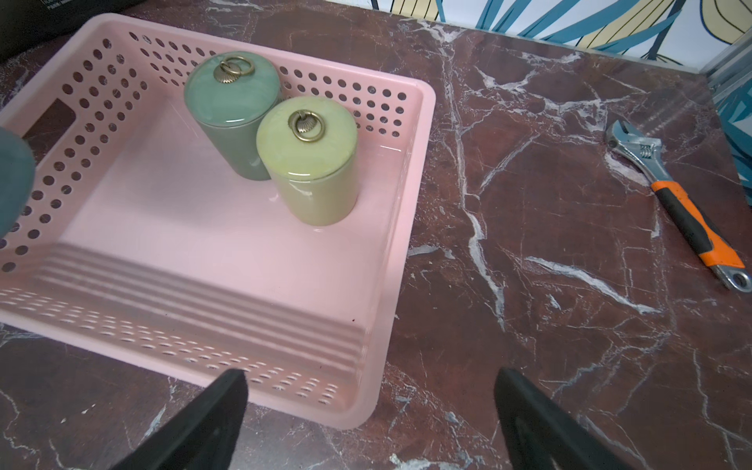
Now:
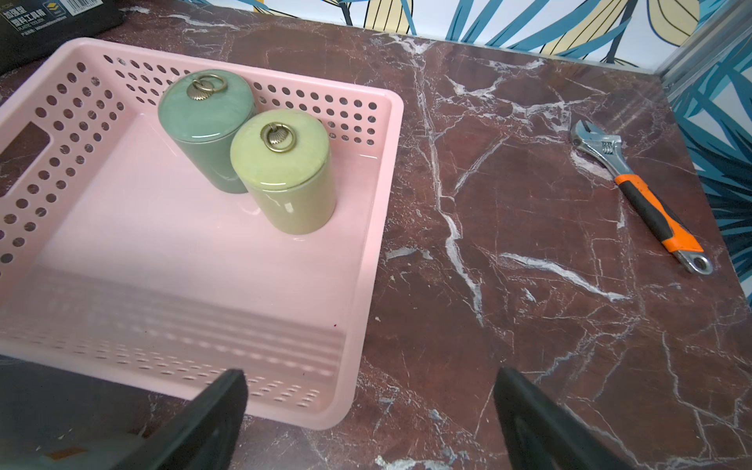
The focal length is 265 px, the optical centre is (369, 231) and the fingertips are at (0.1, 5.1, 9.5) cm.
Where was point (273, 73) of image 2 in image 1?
[299, 57]
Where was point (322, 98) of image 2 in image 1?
[349, 86]
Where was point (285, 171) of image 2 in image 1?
[312, 161]
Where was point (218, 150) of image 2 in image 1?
[243, 135]
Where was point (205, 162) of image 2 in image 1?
[228, 147]
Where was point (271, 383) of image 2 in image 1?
[290, 376]
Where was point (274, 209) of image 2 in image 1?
[298, 199]
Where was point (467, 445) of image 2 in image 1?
[483, 450]
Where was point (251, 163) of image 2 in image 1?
[277, 151]
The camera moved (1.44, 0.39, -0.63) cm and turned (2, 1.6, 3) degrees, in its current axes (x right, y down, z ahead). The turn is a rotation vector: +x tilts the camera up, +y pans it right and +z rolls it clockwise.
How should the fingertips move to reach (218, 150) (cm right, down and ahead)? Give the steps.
Match in image 1: (243, 135)
Lens distortion: small
With the camera's turn undone = (243, 135) rotated by (-2, -1.6, -3) degrees = (231, 151)
Disparity in x = 231 - 218 = 13 px
Pixels from centre = 231 - 369 = -138 px
Depth = (focal length * move right - pixels from centre * move ahead) / disparity = (265 * 1.44 - (-138) * (-0.63)) / 13 = (381.6 - 86.94) / 13 = 294.66 / 13 = 22.7 cm
Right of the camera ~ -12.9 cm
Down from the camera ~ -6.5 cm
From the fingertips = (right, down, depth) - fingertips = (-12.9, -6.5, 22.7) - (0.1, 5.1, 9.5) = (-13.0, -11.6, 13.2) cm
Between the fingers? no
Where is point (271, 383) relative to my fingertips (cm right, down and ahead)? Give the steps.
Match in image 1: (290, 376)
Lens distortion: small
With the camera's turn undone = (290, 376) rotated by (-2, -1.6, -3) degrees = (288, 394)
Disparity in x = 288 - 271 = 17 px
Pixels from centre = 288 - 369 = -81 px
Depth = (focal length * move right - pixels from centre * move ahead) / disparity = (265 * 1.44 - (-81) * (-0.63)) / 17 = (381.6 - 51.03) / 17 = 330.57 / 17 = 19.4 cm
Right of the camera ~ -7.2 cm
Down from the camera ~ 10.4 cm
From the fingertips = (right, down, depth) - fingertips = (-7.2, 10.4, 19.4) - (0.1, 5.1, 9.5) = (-7.3, 5.3, 9.9) cm
Between the fingers? no
